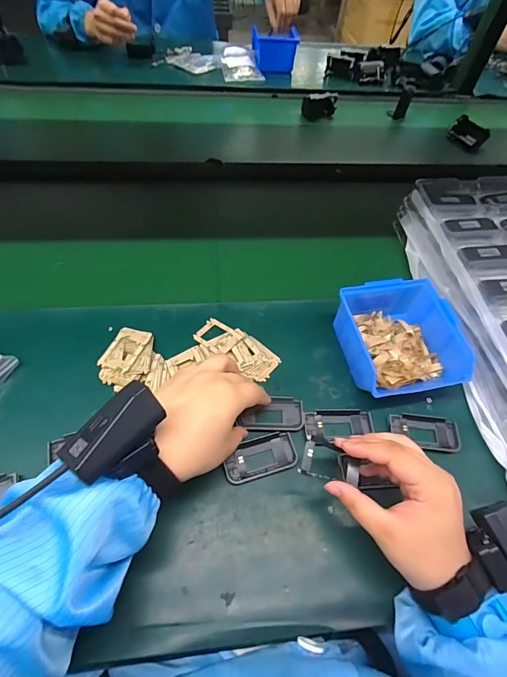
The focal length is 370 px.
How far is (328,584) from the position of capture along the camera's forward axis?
0.337m

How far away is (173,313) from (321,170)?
0.467 m

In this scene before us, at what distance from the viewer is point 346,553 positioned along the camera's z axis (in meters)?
0.352

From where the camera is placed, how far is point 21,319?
1.439 feet

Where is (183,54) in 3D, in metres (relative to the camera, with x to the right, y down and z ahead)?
(-0.182, -0.738, 0.972)

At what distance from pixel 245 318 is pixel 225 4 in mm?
2608

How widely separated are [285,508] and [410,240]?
1.431 ft

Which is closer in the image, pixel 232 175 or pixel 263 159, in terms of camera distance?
pixel 232 175

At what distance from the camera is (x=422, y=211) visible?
0.560m

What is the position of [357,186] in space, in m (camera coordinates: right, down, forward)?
(0.210, -0.306, 0.753)

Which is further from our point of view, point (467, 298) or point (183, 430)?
point (467, 298)

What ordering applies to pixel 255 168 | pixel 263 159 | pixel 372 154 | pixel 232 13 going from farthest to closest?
pixel 232 13, pixel 263 159, pixel 372 154, pixel 255 168

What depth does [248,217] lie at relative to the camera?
2.638ft

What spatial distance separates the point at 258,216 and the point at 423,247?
0.370 metres

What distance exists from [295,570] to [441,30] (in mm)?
1419

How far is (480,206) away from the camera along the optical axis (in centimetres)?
56.1

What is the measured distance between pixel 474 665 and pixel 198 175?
0.800 metres

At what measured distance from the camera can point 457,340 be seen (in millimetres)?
425

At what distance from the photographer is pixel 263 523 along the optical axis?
1.178 ft

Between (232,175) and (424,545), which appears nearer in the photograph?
(424,545)

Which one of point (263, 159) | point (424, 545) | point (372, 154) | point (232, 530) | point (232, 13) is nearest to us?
point (424, 545)

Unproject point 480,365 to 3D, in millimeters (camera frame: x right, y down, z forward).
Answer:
(272, 32, 448)

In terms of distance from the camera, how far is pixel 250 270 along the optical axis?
0.580 metres
